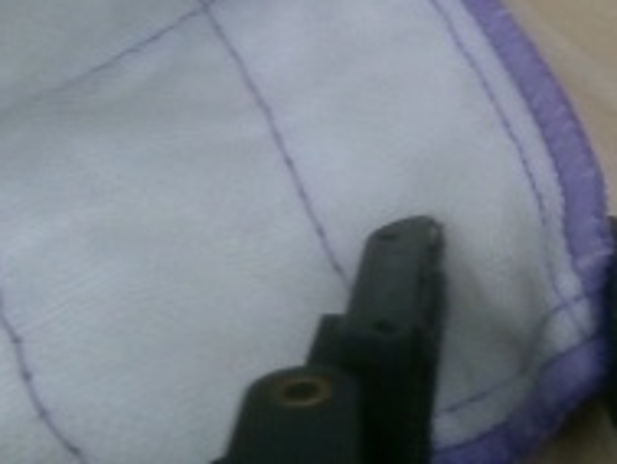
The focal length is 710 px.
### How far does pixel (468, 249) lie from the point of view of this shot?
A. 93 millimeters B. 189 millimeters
A

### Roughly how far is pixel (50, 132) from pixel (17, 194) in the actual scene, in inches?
0.4 inches

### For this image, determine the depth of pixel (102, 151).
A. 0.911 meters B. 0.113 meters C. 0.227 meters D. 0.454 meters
B

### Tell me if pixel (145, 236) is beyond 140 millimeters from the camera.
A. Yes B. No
B

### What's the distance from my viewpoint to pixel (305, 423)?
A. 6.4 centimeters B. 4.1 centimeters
A

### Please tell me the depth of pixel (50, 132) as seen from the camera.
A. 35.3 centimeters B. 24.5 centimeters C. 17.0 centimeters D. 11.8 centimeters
D

